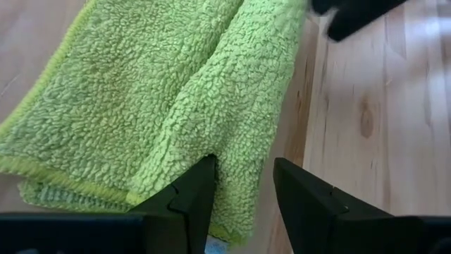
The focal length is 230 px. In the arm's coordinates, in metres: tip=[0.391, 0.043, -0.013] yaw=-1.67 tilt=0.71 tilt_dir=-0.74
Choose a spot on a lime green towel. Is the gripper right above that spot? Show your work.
Lime green towel: pixel (156, 94)
Where the gripper would land: (248, 168)
Error right in the picture ≈ -0.044 m
Error up in the picture ≈ 0.032 m
Picture right, in the arm's axes = (cos(yaw), sin(yaw)) = (cos(-1.67), sin(-1.67)) = (-0.099, -0.995)
Picture up, in the arm's axes = (-sin(yaw), cos(yaw)) = (0.995, -0.099)
Move = error right · picture right + error up · picture up = -0.044 · (-0.099, -0.995) + 0.032 · (0.995, -0.099) = (0.036, 0.041) m
Goal = tip + move = (0.391, 0.043) + (0.036, 0.041) = (0.427, 0.084) m
Distance to move = √(0.036² + 0.041²) = 0.055 m
Lined up (within 0.02 m)? 0.055 ≥ 0.02, so no
